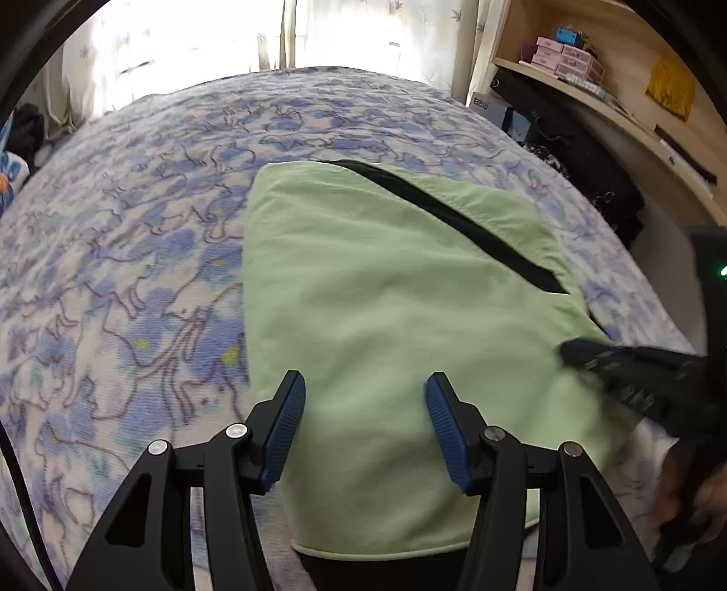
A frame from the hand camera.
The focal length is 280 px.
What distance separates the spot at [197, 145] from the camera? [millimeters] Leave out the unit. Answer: 342
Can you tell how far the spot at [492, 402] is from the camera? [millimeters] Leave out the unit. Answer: 131
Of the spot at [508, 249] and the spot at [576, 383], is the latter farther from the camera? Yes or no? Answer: No.
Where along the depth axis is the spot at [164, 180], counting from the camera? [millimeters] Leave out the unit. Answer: 287
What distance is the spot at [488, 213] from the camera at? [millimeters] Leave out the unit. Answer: 244
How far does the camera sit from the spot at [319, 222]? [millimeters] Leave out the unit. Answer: 179
